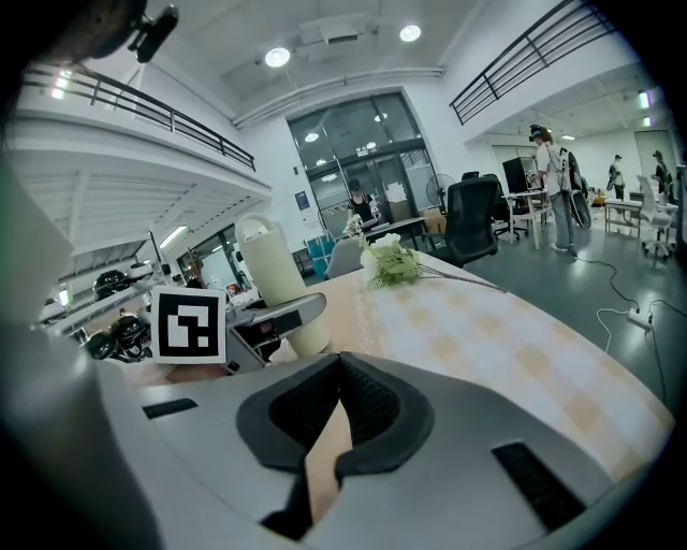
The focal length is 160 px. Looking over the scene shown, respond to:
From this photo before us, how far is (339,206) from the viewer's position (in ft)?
13.710

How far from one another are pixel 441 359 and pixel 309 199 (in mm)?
4459

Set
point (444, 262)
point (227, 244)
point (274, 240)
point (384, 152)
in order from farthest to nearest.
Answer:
point (227, 244)
point (384, 152)
point (444, 262)
point (274, 240)

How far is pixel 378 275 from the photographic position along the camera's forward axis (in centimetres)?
39.9

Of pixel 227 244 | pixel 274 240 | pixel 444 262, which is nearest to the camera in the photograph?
pixel 274 240

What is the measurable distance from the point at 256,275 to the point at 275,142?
5.191 metres

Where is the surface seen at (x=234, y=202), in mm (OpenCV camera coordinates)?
(-2857, -1893, 3736)

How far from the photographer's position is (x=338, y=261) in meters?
1.329

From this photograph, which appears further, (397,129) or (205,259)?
(205,259)

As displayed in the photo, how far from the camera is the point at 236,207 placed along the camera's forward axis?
3.948 m

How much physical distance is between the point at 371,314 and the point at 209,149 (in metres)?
3.122

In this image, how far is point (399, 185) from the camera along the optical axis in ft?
13.317

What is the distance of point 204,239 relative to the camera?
162.29 inches

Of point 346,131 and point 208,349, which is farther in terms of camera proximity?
point 346,131

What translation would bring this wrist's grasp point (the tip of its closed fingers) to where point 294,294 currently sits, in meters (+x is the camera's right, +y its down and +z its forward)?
(-0.052, -0.024, 0.097)

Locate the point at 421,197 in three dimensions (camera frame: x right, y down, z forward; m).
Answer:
(2.325, -2.166, 4.135)

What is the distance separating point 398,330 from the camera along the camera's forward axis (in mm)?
232

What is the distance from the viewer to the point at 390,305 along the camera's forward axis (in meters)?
0.303

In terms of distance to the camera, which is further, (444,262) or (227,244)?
(227,244)

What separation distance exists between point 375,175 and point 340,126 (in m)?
1.779

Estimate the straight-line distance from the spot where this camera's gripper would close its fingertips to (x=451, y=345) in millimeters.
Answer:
160

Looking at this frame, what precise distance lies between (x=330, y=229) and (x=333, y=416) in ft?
14.152

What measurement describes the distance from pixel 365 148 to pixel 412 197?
1884mm

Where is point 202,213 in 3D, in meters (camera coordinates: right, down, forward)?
(-3.451, -1.484, 3.203)

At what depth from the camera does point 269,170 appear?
379.3 cm

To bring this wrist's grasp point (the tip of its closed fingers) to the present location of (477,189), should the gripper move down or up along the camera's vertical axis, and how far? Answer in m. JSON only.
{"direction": "up", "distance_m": 0.625}

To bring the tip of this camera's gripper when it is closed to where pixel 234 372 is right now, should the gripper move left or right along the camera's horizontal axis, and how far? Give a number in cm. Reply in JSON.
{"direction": "left", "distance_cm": 9.8}
